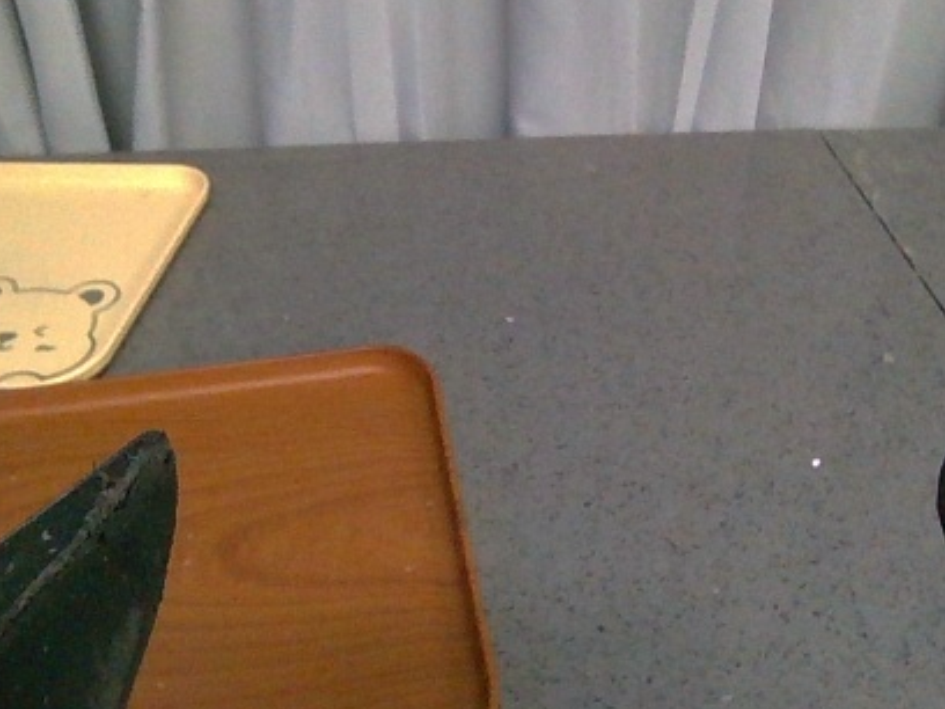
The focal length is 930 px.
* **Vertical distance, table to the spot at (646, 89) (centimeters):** 4.3
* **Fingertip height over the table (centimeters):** 24.1
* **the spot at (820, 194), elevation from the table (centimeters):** 0.0
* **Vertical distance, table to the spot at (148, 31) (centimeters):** 9.3
